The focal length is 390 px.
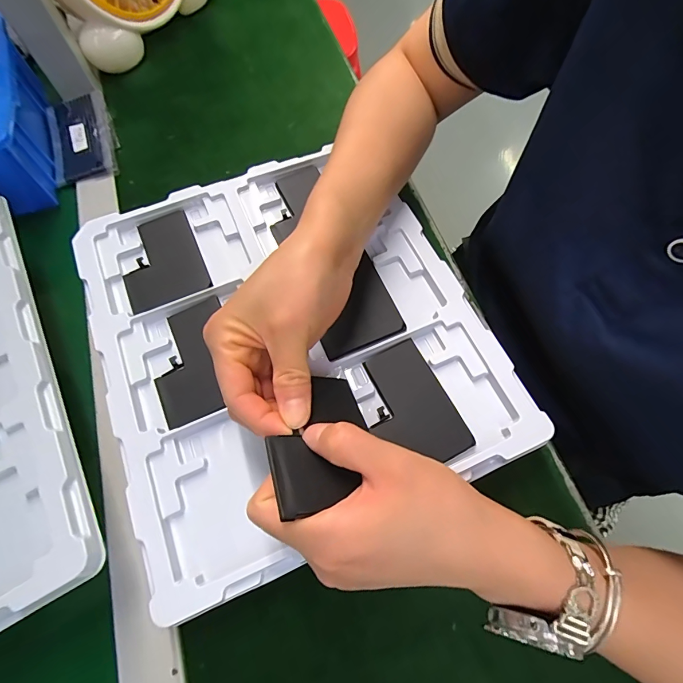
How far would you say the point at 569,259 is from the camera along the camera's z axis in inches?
8.95

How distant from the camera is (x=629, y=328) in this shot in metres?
0.211

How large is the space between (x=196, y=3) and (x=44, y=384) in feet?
1.828

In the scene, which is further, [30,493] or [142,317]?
[142,317]

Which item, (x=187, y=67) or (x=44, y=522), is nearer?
(x=44, y=522)

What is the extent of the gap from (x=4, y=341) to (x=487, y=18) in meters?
0.391

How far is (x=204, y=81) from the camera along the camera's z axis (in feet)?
1.552

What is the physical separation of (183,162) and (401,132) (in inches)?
9.58

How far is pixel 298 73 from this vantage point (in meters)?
0.481

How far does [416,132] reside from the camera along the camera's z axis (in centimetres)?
33.2

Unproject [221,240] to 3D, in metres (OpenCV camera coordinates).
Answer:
(-0.108, -0.090, 0.351)

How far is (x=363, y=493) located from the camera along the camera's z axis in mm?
186

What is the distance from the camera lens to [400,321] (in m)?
0.309

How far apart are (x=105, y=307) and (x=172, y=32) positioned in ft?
1.388

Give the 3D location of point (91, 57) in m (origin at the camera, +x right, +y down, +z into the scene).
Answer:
(-0.290, -0.330, 0.455)

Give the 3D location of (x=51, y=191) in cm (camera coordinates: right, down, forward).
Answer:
(-29.9, -15.4, 40.4)

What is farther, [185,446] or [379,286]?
[379,286]

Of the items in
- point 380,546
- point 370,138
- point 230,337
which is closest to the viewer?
point 380,546

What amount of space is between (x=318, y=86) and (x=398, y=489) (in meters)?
0.474

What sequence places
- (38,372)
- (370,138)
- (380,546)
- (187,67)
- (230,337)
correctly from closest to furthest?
(380,546)
(230,337)
(38,372)
(370,138)
(187,67)

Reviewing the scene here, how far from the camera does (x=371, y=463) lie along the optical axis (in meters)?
0.188

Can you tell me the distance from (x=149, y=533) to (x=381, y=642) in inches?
6.62

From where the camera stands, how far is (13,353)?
0.269 m
